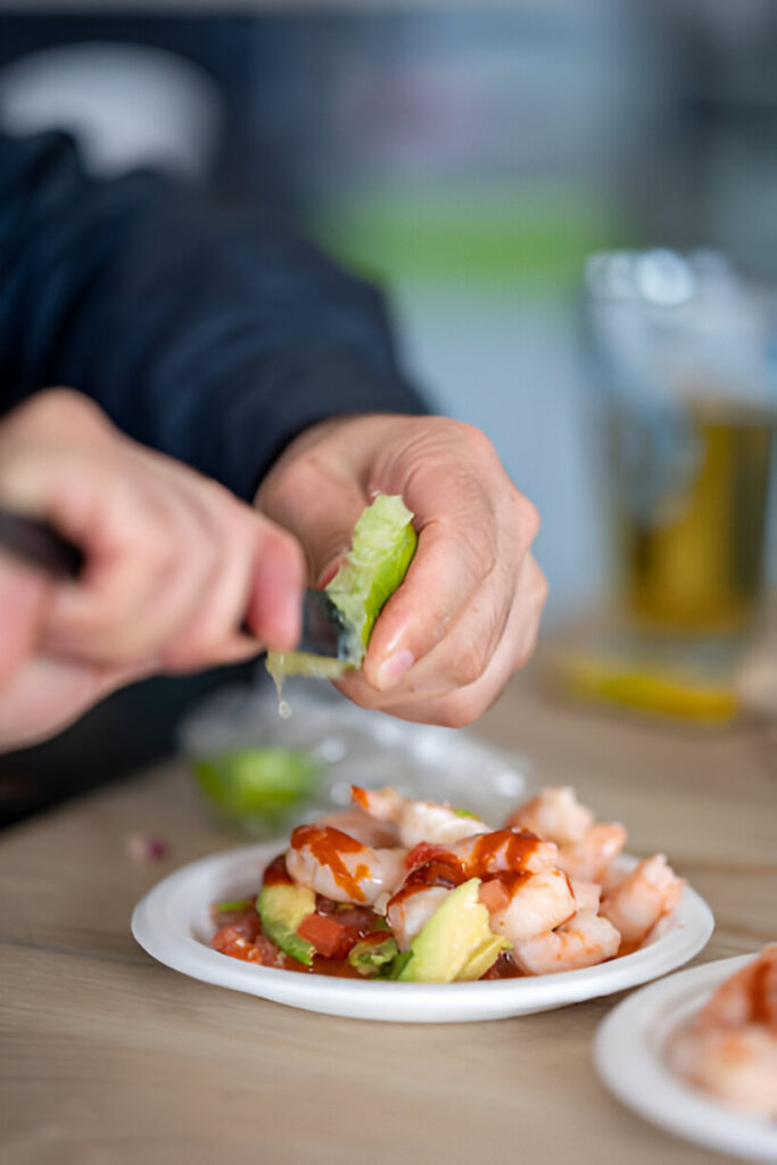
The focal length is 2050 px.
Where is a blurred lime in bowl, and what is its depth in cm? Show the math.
Location: (257, 785)
Endpoints: (198, 784), (317, 787)
Apparent size = √((317 - 198)² + (787 - 784)²) = 119 px
Real size ≈ 4.4 cm
Depth = focal length · real size / apparent size = 2050 · 4.4 / 119 = 75.8 cm
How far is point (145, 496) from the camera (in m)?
0.500
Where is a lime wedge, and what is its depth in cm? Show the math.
Location: (360, 587)
Endpoints: (277, 685), (404, 505)
Apparent size = √((404 - 277)² + (685 - 505)²) = 220 px
Real size ≈ 6.5 cm
Depth = focal length · real size / apparent size = 2050 · 6.5 / 220 = 60.6 cm
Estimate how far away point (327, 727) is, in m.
0.829
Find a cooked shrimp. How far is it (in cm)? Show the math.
Location: (418, 817)
Endpoints: (350, 794), (487, 832)
Apparent size = √((487 - 350)² + (832 - 794)²) = 142 px
Real size ≈ 4.4 cm
Depth = focal length · real size / apparent size = 2050 · 4.4 / 142 = 63.5 cm
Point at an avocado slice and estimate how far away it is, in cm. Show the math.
Location: (454, 941)
Endpoints: (422, 982), (482, 905)
Apparent size = √((482 - 422)² + (982 - 905)²) = 98 px
Real size ≈ 2.8 cm
Depth = focal length · real size / apparent size = 2050 · 2.8 / 98 = 58.6 cm
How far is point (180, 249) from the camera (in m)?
1.025
